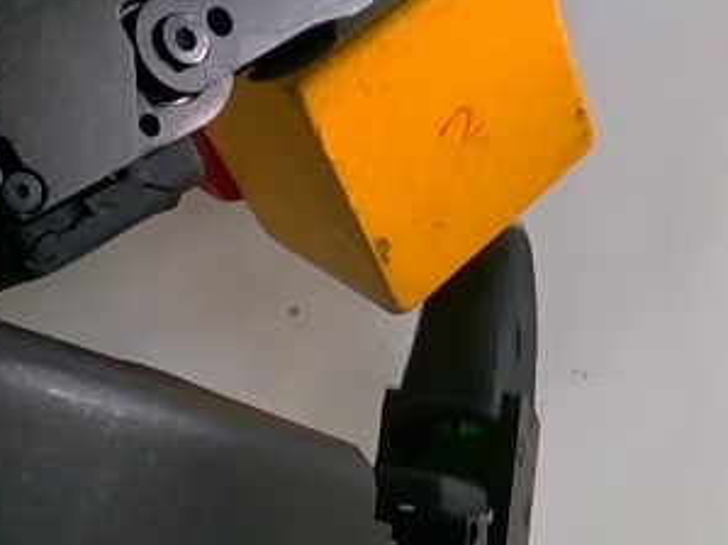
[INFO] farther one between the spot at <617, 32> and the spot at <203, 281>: the spot at <617, 32>
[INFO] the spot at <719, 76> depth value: 0.351 m
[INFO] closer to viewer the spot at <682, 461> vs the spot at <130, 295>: the spot at <130, 295>
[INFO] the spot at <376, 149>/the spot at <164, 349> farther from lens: the spot at <164, 349>
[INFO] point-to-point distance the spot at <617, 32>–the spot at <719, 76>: 0.060 m
